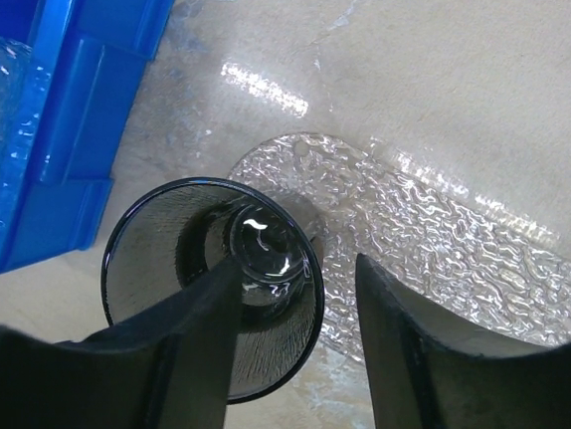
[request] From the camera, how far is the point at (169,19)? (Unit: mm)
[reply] around 244 millimeters
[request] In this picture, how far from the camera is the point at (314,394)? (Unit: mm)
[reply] around 257 millimeters
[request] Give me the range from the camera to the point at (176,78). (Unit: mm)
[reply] around 248 millimeters
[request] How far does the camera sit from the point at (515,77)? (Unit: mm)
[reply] around 210 millimeters
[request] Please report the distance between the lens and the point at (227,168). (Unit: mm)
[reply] around 249 millimeters
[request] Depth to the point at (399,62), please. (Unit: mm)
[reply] around 221 millimeters
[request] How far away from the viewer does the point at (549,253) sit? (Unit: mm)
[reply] around 217 millimeters
